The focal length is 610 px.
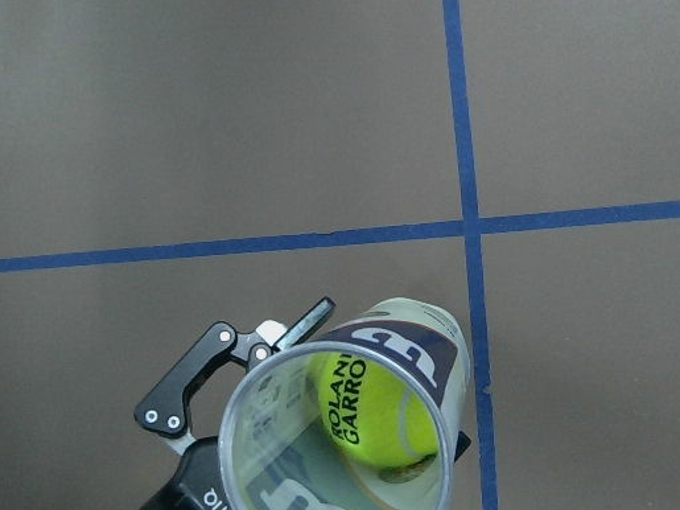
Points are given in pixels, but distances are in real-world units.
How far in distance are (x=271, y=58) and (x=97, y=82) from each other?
0.445ft

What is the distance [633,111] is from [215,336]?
0.902ft

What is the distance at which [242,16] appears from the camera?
42.1 cm

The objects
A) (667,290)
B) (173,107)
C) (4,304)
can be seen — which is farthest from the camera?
(4,304)

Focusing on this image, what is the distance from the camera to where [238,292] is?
0.424 meters

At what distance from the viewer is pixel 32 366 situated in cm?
46.5

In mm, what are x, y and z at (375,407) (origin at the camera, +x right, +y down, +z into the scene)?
(15, 66, 262)

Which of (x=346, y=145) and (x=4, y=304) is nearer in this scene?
(x=346, y=145)

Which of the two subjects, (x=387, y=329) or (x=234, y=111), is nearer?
(x=387, y=329)

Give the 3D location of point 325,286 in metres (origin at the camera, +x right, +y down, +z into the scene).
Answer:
(-0.010, 0.021, 0.409)

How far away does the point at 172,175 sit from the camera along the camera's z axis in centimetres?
43.5

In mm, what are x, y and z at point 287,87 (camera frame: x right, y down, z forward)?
(-36, -113, 414)

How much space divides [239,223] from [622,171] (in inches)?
9.73

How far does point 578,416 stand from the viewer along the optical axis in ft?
1.219

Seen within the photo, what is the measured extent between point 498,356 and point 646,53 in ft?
0.660

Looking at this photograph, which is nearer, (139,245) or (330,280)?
(330,280)

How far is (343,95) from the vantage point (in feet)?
1.328

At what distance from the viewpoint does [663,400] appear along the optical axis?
360 mm

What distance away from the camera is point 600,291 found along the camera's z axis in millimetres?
368

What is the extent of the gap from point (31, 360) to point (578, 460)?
1.303ft

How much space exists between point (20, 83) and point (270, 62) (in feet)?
0.660

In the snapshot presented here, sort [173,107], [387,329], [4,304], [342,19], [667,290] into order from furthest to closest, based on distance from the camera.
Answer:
[4,304] → [173,107] → [342,19] → [667,290] → [387,329]

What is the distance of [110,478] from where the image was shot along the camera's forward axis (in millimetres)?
449
